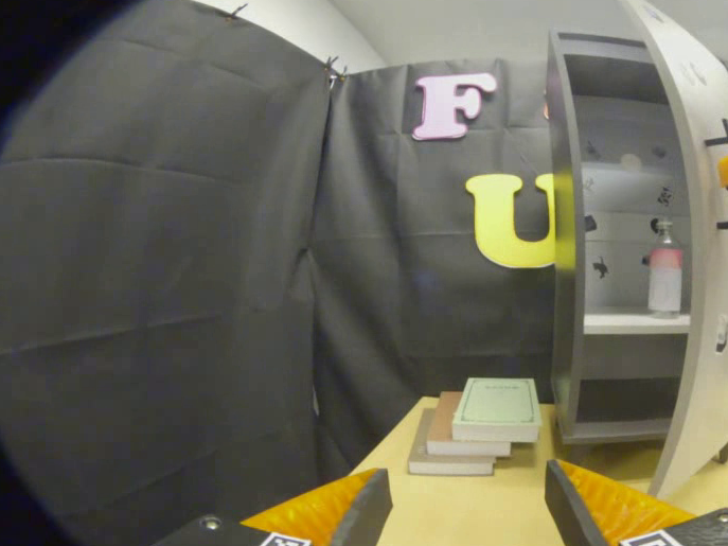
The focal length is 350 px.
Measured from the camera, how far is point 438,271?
97.3 cm

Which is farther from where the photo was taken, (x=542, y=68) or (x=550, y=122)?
(x=542, y=68)

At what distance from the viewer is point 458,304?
0.947 metres

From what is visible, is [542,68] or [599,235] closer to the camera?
[599,235]

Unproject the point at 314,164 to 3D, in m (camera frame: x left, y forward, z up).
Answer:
(0.191, 1.115, 0.417)

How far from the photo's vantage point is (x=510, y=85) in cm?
95.6

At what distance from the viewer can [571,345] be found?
1.461ft

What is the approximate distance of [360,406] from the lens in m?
1.061

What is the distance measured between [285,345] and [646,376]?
996 mm

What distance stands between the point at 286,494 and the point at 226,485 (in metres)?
0.226

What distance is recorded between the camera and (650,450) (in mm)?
431

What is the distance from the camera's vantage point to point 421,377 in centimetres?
101.2

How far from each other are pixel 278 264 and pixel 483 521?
2.875 feet

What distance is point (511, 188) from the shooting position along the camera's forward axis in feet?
2.971

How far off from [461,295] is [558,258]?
350 mm

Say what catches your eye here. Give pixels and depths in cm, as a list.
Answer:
- small pink-bodied plastic bottle [666, 274]: 42.0 cm

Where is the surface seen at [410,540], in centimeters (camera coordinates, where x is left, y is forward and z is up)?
(-2.8, 36.6, -46.0)

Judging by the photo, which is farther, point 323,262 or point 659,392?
point 323,262
